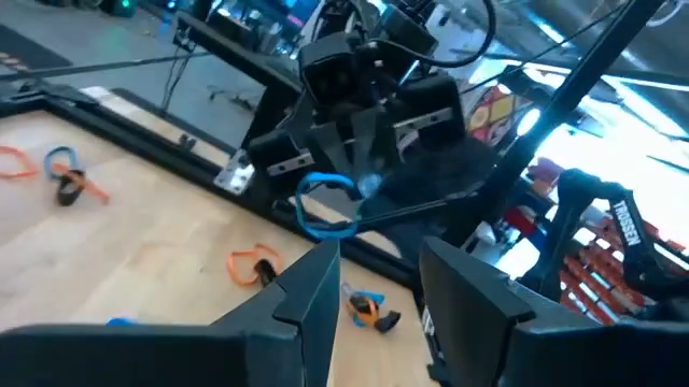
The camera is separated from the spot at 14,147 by 0.446 meters.
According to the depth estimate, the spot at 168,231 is 0.476 meters from the camera.
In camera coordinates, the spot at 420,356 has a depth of 0.554 meters.
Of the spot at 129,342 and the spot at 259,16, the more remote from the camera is the spot at 259,16.
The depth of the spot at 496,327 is 0.062 meters.
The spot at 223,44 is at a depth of 1.202 meters.
